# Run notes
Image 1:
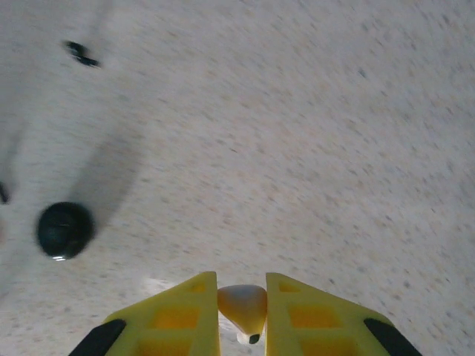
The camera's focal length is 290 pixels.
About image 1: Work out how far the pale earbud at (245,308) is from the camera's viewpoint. 8.2 cm
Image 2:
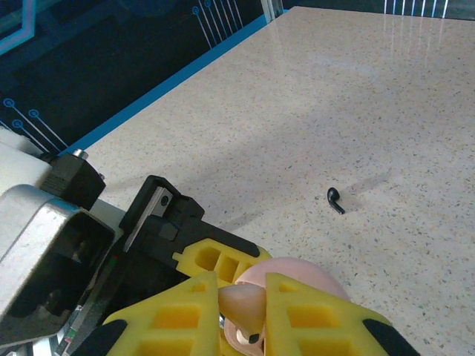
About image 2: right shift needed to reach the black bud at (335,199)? yes
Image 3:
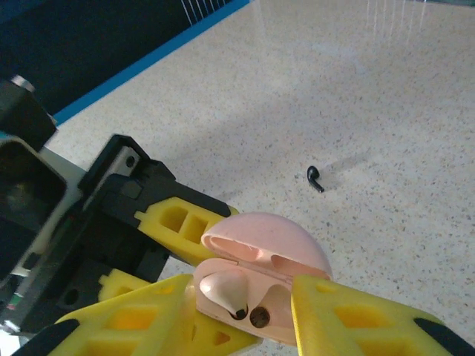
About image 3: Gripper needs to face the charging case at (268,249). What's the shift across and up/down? right by 0.8 cm and up by 1.1 cm
